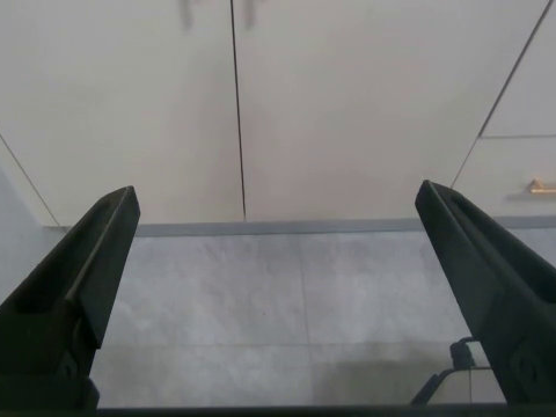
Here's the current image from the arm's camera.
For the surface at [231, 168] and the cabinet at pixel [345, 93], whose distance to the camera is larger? the surface at [231, 168]
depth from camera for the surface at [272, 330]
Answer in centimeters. 81.3 centimeters
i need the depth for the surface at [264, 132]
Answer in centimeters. 66.2 centimeters
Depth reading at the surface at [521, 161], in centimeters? 75.1 centimeters
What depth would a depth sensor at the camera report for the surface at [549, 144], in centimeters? 71.9 centimeters
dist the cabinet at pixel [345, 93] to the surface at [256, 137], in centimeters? 16.8 centimeters
